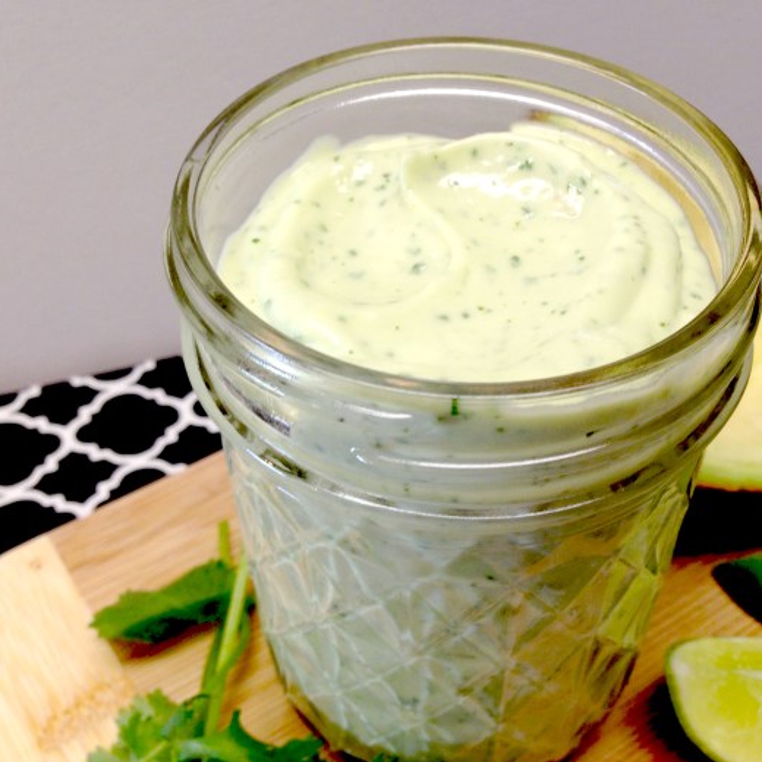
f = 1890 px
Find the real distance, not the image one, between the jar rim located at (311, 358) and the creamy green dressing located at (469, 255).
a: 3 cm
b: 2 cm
a
